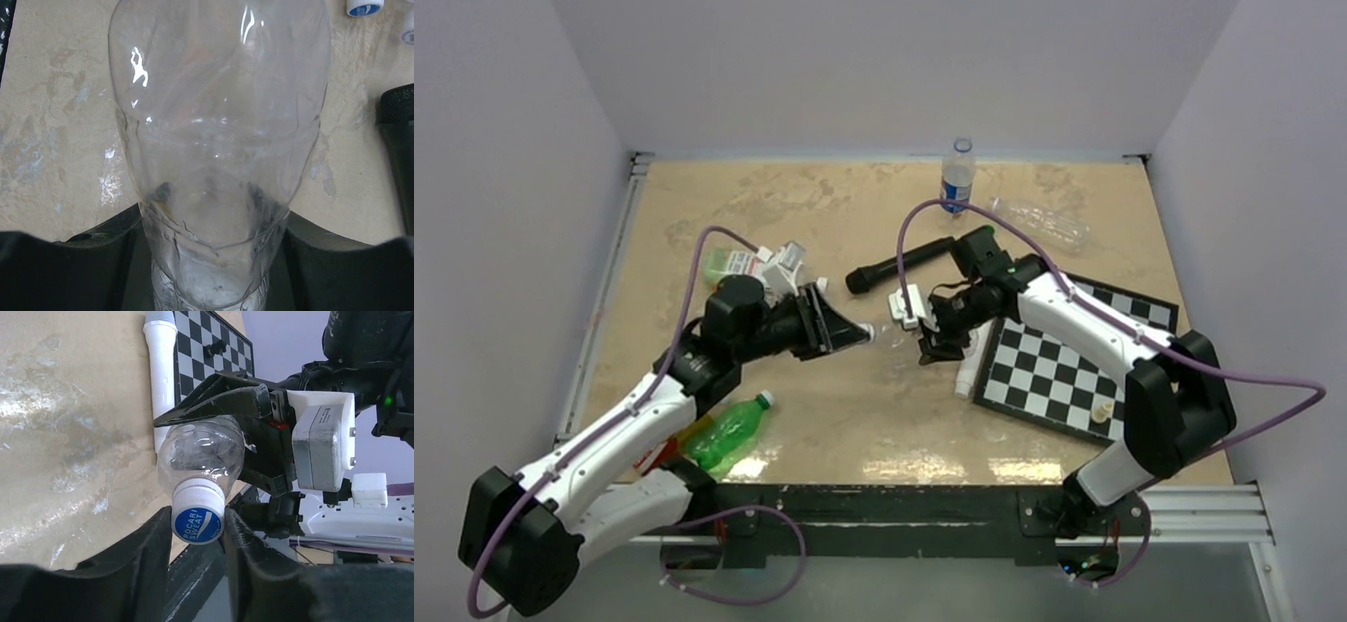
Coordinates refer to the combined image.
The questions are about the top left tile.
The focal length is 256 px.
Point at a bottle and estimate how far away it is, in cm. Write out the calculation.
Pixel: (220, 129)
Edges: (125, 155), (309, 155)
Size in pixels = 309 - 125 = 184 px
Physical size: about 18.3 cm
Depth = focal length * physical size / size in pixels = 256 * 18.3 / 184 = 25.5 cm
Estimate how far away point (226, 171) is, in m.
0.251
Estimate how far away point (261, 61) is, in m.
0.250
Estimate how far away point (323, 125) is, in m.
0.258
